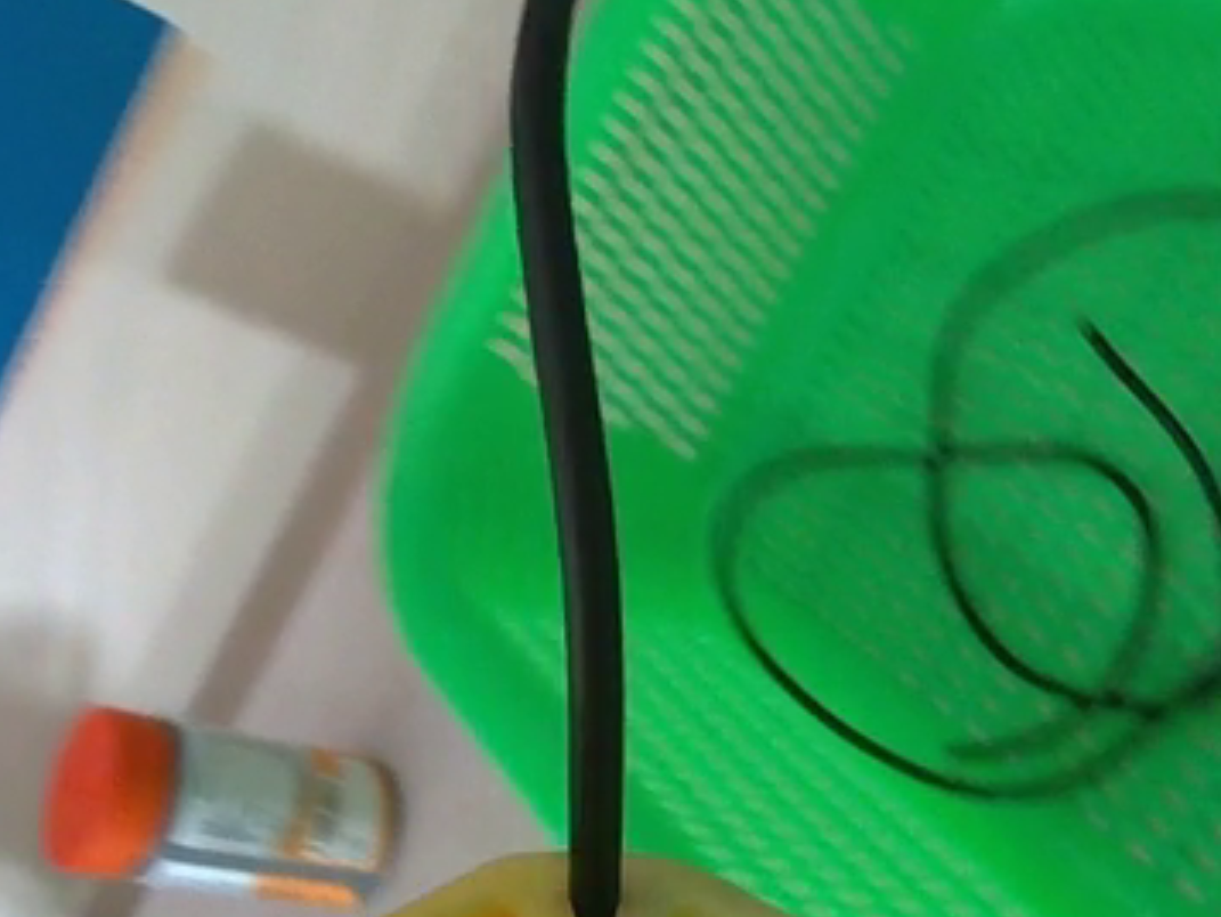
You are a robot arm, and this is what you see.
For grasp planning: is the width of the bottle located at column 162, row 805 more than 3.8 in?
No
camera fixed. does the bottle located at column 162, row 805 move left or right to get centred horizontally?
right
